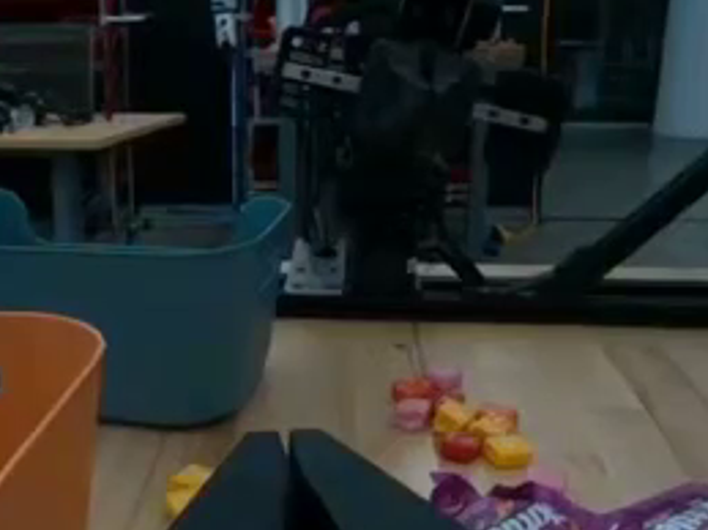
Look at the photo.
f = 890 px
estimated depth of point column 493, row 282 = 31.1 in
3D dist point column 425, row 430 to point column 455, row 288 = 9.7 in
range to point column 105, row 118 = 120.6 in
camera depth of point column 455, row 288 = 30.9 in
